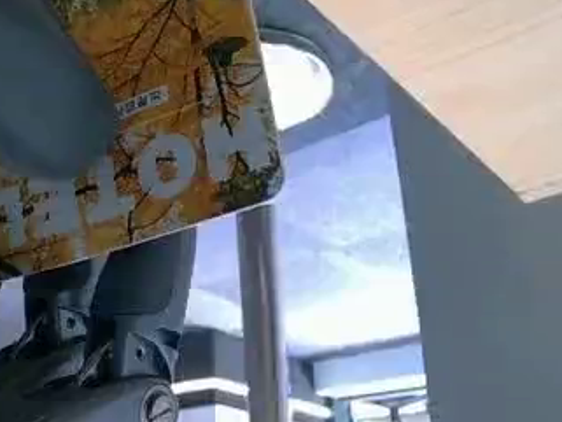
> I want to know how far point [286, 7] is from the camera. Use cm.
That's 139.9 centimeters.
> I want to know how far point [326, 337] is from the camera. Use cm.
That's 321.1 centimeters.
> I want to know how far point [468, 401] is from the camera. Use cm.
That's 96.2 centimeters.
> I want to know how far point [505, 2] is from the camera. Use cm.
That's 34.0 centimeters.
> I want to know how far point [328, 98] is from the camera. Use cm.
That's 167.6 centimeters.
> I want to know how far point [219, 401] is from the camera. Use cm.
That's 300.9 centimeters.
